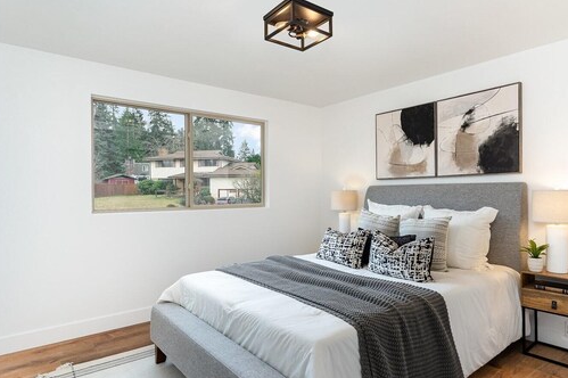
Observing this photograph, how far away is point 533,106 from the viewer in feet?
9.23

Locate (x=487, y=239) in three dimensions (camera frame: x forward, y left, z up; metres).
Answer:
(2.77, -1.69, -0.42)

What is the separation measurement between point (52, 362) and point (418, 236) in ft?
9.91

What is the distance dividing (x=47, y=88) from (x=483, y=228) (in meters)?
3.91

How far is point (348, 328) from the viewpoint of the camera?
166 cm

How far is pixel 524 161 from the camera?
9.46ft

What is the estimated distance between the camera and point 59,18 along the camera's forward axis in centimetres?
261

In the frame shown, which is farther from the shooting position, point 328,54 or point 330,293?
point 328,54

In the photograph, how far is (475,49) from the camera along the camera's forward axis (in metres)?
2.86

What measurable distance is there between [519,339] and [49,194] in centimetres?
421

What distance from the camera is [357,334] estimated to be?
1653 mm

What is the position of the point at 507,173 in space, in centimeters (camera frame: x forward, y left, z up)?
(298, -201, 14)

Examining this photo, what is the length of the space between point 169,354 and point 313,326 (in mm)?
1262

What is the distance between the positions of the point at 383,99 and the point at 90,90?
10.1 ft

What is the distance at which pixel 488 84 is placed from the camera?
10.2 ft

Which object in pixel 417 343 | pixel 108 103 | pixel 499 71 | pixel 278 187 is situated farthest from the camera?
pixel 278 187

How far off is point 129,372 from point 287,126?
3215 mm

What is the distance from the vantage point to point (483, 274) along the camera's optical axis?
2.49 m

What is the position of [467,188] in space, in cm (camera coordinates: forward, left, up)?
(317, -174, 1)

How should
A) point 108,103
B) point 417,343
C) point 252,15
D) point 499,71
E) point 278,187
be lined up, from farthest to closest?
1. point 278,187
2. point 108,103
3. point 499,71
4. point 252,15
5. point 417,343

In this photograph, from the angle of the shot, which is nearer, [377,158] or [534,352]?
[534,352]

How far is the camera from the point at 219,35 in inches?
110
